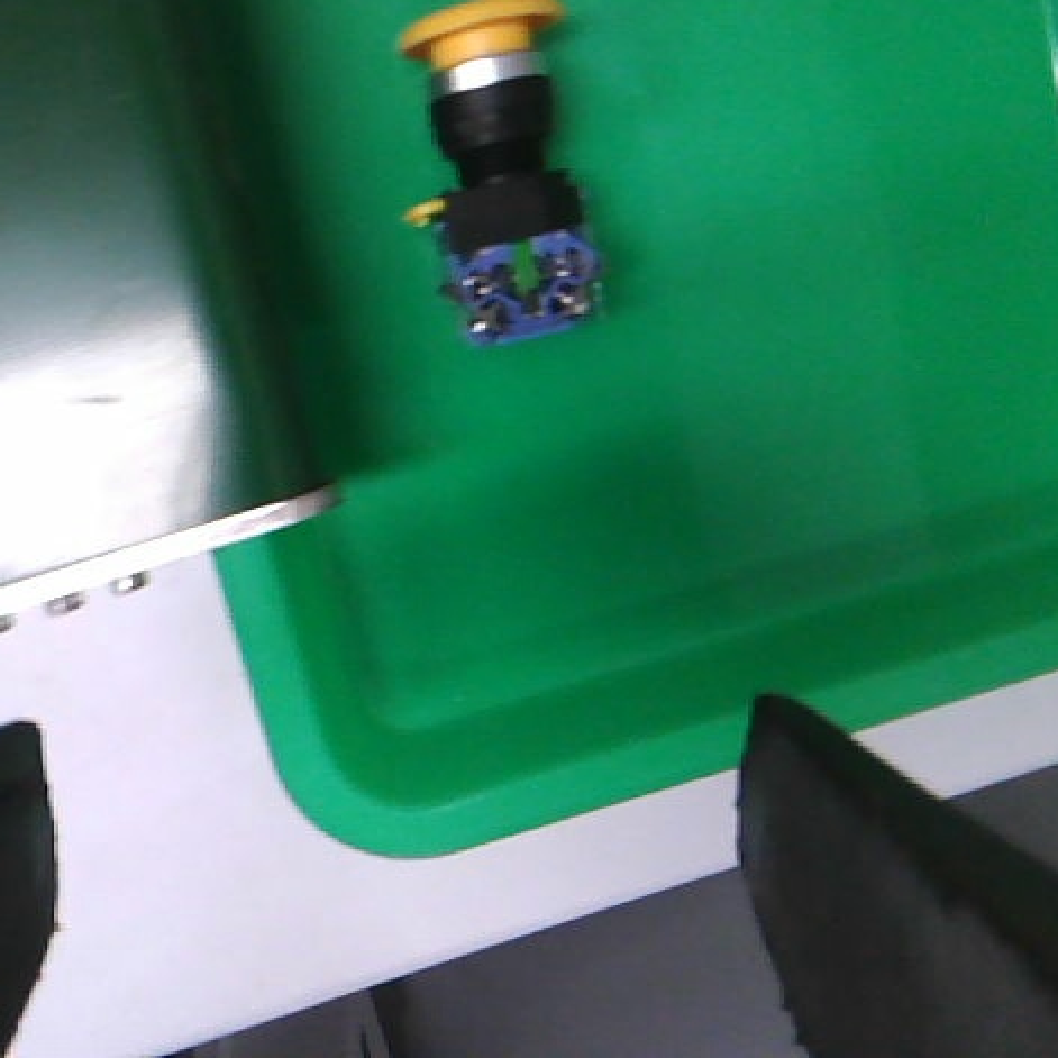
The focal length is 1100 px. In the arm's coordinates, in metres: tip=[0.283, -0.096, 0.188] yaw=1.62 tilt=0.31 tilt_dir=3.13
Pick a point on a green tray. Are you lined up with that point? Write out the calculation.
Green tray: at (812, 472)
Going straight down, the gripper lands at: (397, 582)
Offset right in the image ~ 0.111 m
Offset up in the image ~ 0.026 m
Image right, in the arm's axes = (cos(yaw), sin(yaw)) = (cos(1.62), sin(1.62)) = (-0.049, 0.999)
Image up, in the arm's axes = (-sin(yaw), cos(yaw)) = (-0.999, -0.049)
Move = offset right * image right + offset up * image up = 0.111 * (-0.049, 0.999) + 0.026 * (-0.999, -0.049) = (-0.031, 0.110) m
Target = tip + move = (0.283, -0.096) + (-0.031, 0.110) = (0.252, 0.014) m
Distance to move = sqrt((-0.031)**2 + 0.110**2) = 0.114 m
Lined up (within 0.02 m)? 0.114 >= 0.02, so no
